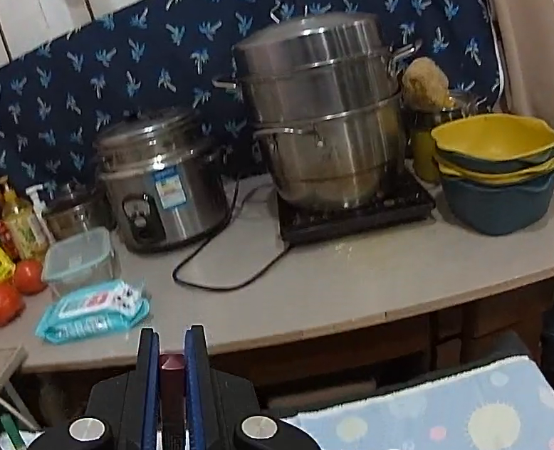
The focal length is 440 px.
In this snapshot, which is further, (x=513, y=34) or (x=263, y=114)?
(x=513, y=34)

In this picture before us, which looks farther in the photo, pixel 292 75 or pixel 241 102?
pixel 241 102

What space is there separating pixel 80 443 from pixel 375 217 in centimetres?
71.5

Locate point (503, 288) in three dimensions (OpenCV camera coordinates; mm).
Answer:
(330, 86, 568)

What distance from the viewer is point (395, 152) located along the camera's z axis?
76.5cm

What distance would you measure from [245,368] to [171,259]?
267 mm

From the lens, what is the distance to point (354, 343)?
71.3 centimetres

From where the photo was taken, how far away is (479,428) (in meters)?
0.393

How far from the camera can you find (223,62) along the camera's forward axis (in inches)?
38.78

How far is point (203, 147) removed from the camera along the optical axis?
858 millimetres

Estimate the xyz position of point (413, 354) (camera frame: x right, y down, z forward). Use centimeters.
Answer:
(26.0, 23.2, 76.6)

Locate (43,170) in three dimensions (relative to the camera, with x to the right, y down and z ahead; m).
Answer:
(-0.653, -0.160, 1.115)

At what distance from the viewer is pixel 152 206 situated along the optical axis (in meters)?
0.816

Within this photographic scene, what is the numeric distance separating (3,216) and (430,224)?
3.121 feet

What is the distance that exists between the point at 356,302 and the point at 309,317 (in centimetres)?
6.9

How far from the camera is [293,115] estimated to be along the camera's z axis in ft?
2.317

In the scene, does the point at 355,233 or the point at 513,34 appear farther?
the point at 513,34

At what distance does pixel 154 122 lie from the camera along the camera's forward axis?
80.8cm

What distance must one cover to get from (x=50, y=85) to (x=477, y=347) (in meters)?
1.145

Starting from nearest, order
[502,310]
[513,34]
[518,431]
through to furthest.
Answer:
[518,431], [502,310], [513,34]

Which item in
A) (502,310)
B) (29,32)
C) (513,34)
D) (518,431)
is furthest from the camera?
(29,32)

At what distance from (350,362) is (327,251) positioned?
0.635ft

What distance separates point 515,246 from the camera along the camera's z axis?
631mm
